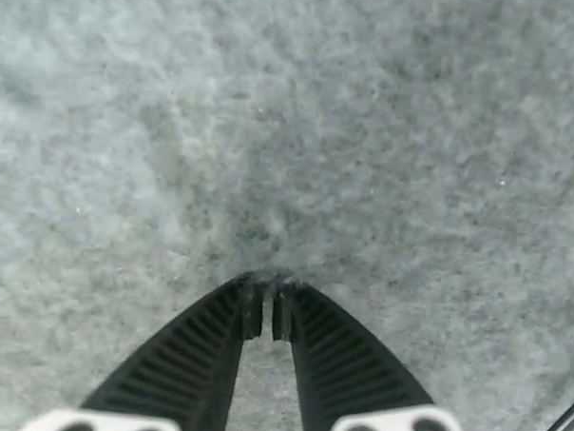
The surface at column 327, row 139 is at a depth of 4.1 in.
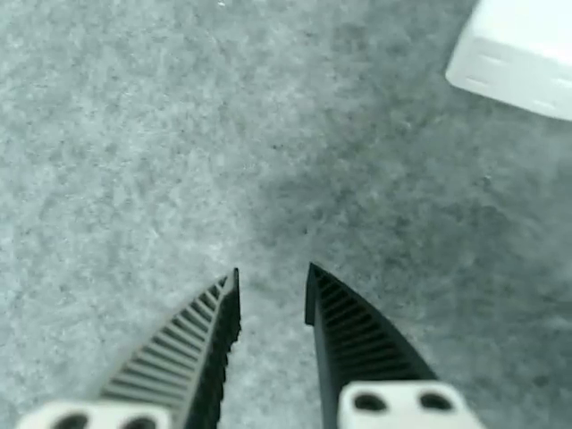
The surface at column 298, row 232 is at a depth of 5.6 in.
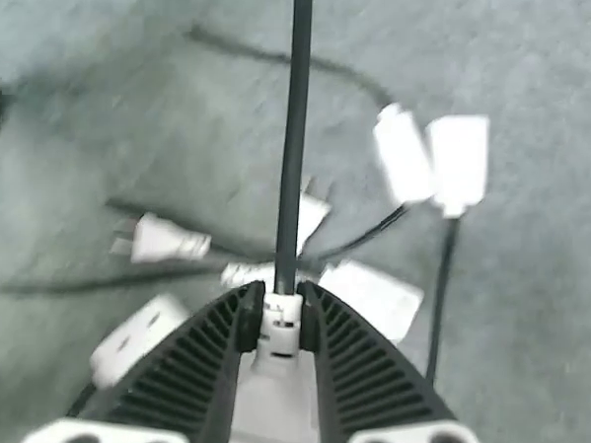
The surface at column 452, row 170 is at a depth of 10.5 in.
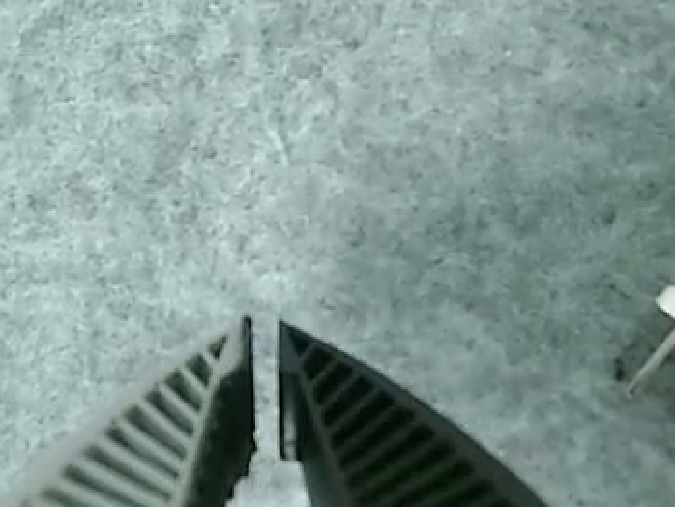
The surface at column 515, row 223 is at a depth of 5.6 in.
